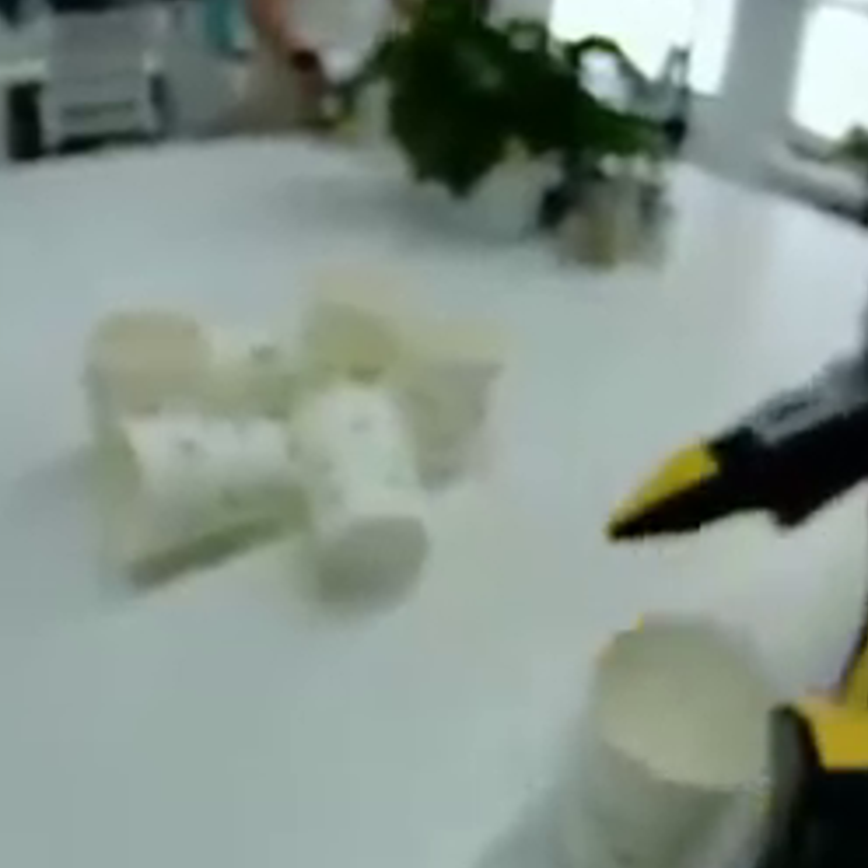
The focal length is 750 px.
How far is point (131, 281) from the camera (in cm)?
68.0
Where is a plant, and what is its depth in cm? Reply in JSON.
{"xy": [481, 92], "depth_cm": 76.4}
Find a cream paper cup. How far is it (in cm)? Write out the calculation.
Location: (348, 435)
Endpoints: (306, 501), (416, 482)
Size in the image = sqrt((416 - 306)^2 + (501 - 482)^2) = 112 px
Real size ≈ 5.2 cm
Depth = focal length * real size / size in the image = 750 * 5.2 / 112 = 34.8 cm
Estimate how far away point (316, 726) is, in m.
0.280
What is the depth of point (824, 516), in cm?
43.2
